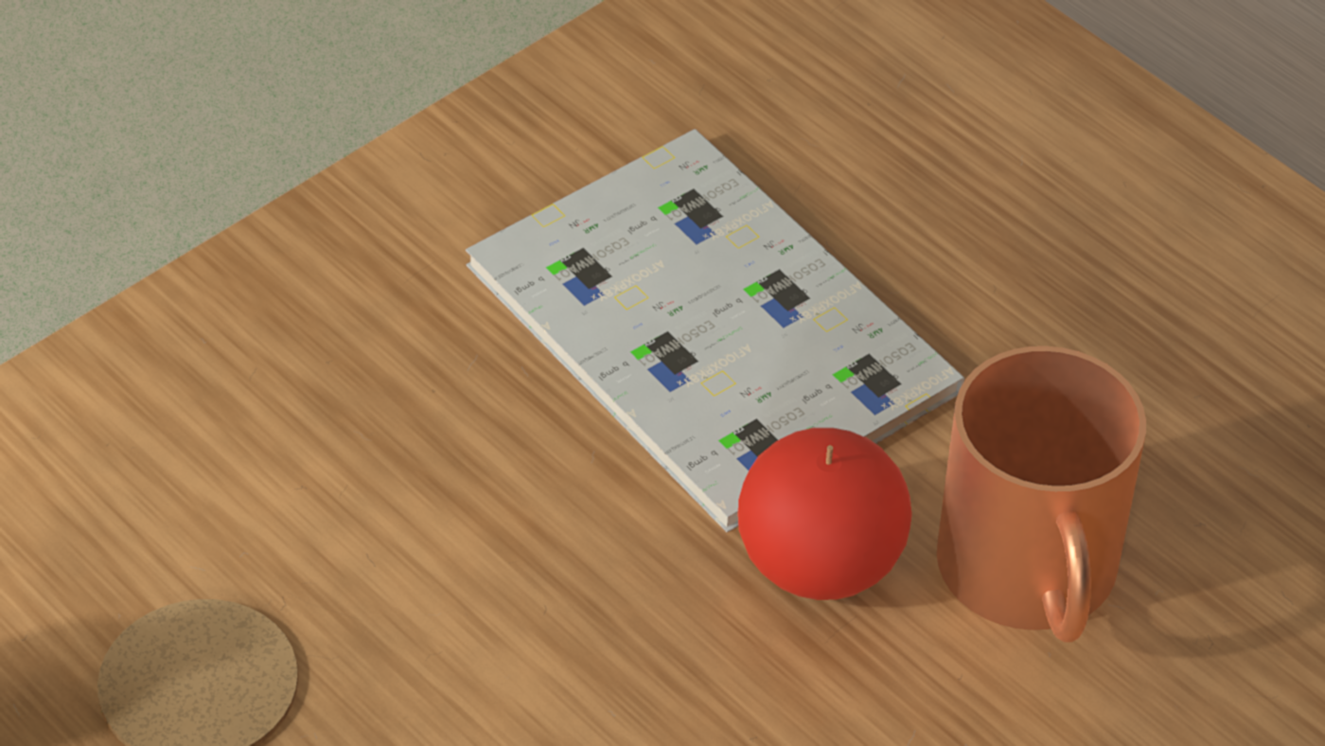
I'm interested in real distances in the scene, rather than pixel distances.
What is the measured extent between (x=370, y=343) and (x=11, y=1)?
1.638 meters

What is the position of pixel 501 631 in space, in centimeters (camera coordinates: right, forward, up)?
(-7.3, 142.5, -11.7)

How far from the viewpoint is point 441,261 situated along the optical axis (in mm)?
1576

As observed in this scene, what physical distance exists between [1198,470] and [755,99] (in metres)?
0.324

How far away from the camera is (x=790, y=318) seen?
1.538 m

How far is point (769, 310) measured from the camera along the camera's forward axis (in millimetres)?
1541

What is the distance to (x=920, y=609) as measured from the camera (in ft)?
4.715

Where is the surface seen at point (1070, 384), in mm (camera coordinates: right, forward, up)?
(184, 1422, -5)

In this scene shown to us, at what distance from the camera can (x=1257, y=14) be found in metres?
1.587

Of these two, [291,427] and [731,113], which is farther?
[731,113]

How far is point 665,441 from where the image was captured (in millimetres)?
1485

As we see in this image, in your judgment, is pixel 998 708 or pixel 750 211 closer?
pixel 998 708

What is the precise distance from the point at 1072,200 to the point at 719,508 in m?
0.282

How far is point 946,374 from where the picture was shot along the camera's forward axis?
1.516m

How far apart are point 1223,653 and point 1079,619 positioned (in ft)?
0.313

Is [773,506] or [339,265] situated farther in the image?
[339,265]

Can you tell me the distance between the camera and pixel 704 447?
1.483m
